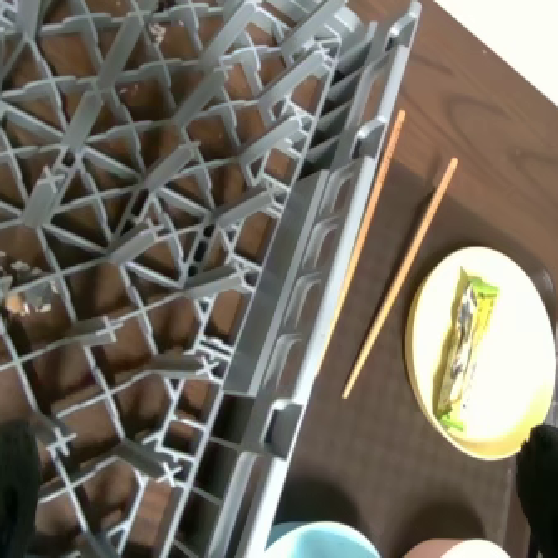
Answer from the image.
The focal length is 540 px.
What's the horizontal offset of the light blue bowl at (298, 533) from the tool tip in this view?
right: 1.1 cm
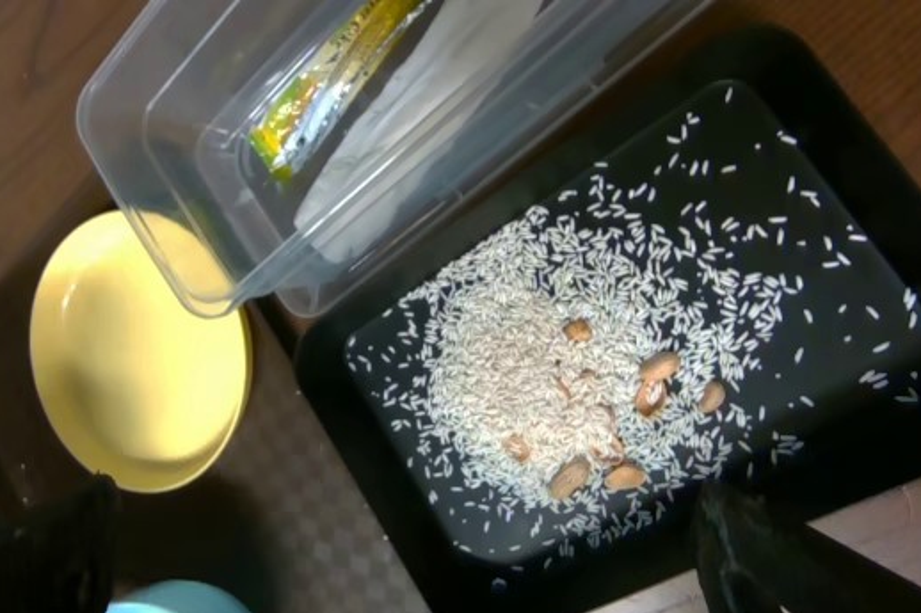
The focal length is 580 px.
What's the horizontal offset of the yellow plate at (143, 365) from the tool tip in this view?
left: 17.9 cm
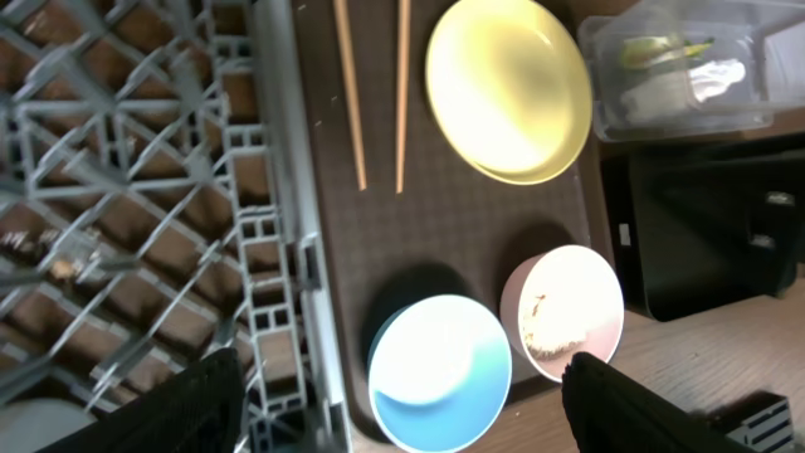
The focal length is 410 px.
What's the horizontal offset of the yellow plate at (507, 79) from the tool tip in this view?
right: 10.0 cm
